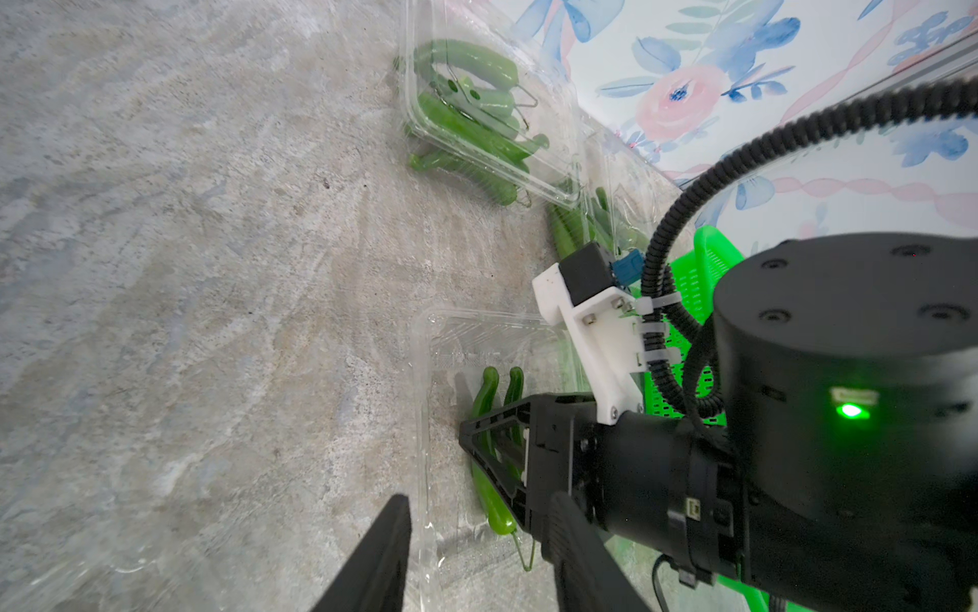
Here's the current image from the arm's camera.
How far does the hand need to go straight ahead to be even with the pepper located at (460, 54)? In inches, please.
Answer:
Approx. 10.7 in
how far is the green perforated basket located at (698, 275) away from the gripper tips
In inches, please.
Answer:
Approx. 14.5 in
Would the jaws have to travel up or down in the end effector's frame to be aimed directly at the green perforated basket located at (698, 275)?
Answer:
Down
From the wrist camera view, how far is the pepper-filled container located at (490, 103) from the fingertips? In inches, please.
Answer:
Approx. 11.1 in
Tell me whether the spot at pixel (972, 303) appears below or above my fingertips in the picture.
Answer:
Above
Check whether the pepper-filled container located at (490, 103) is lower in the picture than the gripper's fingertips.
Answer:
No
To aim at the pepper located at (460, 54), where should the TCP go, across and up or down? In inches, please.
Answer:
Left 0.7 in, up 5.4 in
